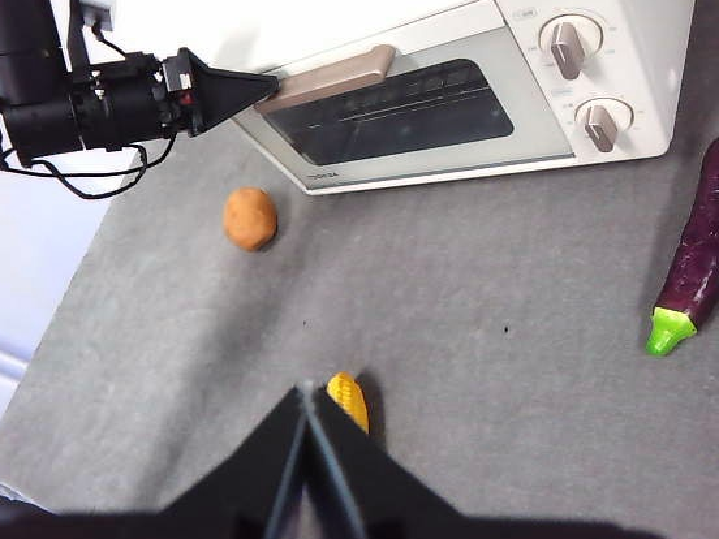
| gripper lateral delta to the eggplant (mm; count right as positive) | 238 |
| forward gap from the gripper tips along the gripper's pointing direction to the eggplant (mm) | 229 |
